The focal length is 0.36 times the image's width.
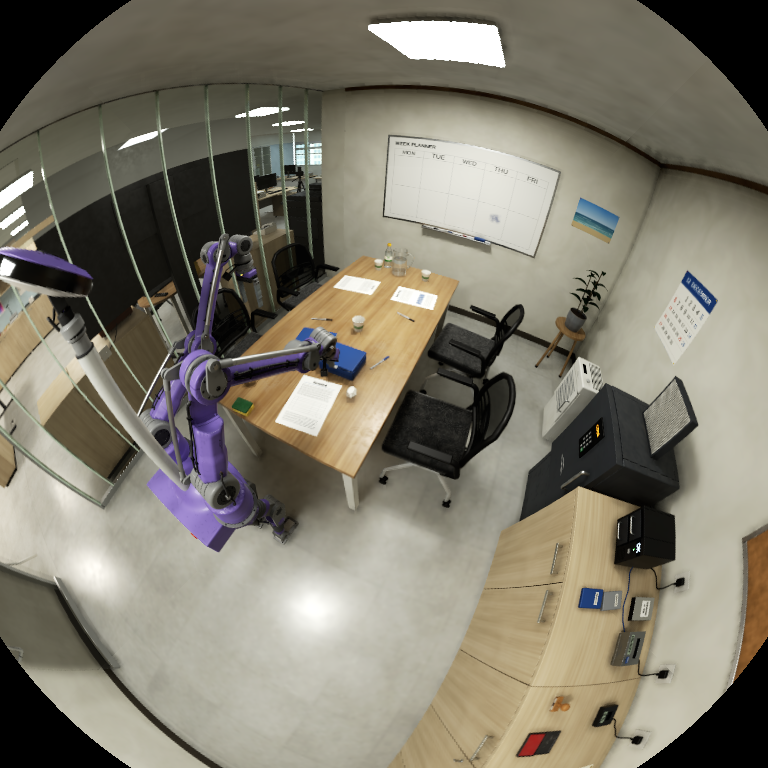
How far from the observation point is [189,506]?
71.4 cm

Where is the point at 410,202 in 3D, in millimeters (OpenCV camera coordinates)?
(265, -1814, 2354)

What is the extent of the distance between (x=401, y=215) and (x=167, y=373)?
2733mm

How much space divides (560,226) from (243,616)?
3800 millimetres

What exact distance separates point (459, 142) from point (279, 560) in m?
3.478

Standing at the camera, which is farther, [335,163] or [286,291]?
[335,163]

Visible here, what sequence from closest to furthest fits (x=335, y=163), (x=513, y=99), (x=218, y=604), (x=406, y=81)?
1. (x=218, y=604)
2. (x=513, y=99)
3. (x=406, y=81)
4. (x=335, y=163)

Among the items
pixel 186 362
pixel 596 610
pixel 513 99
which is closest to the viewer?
pixel 186 362

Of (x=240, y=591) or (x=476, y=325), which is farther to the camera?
(x=476, y=325)

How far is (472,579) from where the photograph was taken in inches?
52.32

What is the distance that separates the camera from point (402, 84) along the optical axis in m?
1.436

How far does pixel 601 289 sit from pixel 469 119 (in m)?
2.032

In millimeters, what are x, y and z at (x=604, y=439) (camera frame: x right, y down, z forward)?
(984, 248, 946)

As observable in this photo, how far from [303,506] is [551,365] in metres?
2.722

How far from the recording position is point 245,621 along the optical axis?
1.048m

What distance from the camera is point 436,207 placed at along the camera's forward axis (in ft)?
7.520

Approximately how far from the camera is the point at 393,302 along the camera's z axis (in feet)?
5.985

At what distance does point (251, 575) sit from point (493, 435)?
1566mm

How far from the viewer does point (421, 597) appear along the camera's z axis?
4.136 ft

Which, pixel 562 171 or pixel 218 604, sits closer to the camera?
pixel 218 604

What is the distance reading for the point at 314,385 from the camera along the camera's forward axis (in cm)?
131.1

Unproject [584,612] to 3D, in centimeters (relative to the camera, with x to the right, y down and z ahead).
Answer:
(70.4, 80.2, 54.8)

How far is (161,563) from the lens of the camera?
3.766 feet
